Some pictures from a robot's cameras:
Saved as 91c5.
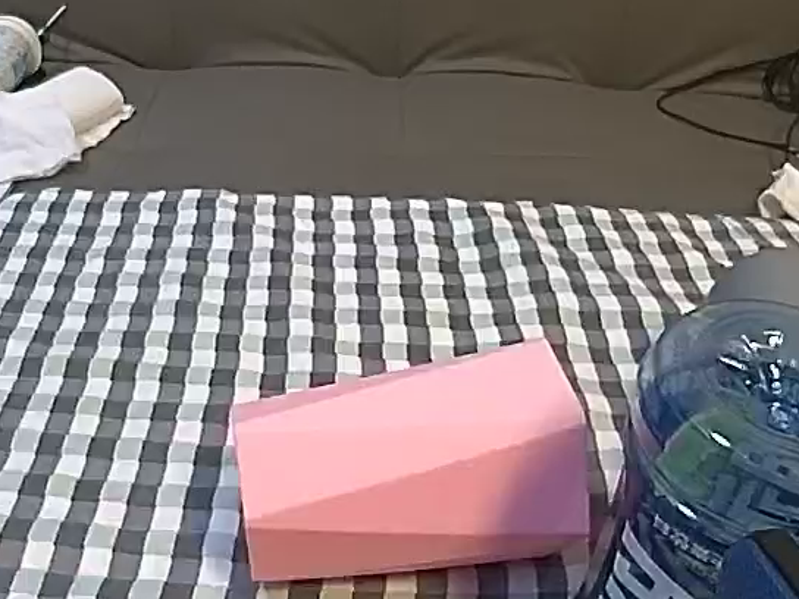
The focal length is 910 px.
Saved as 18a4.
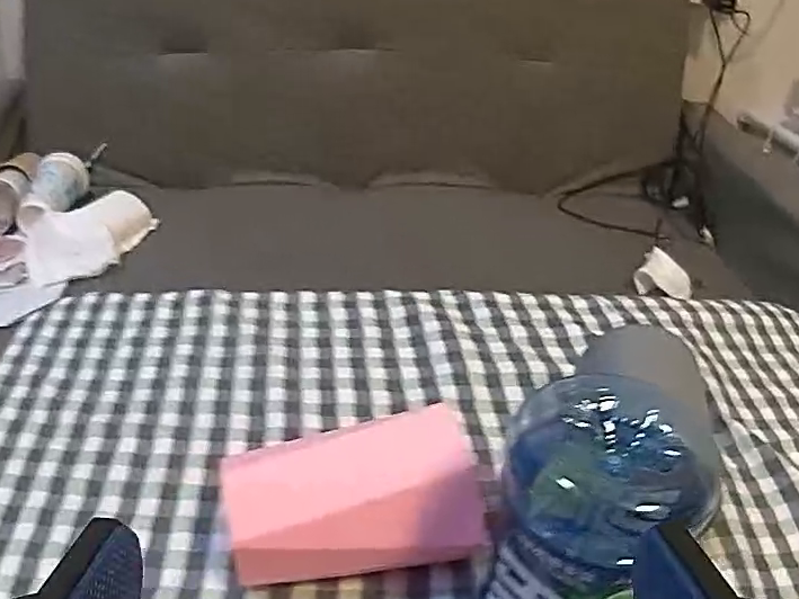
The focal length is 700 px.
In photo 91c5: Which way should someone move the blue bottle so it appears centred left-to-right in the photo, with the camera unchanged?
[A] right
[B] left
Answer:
[B] left
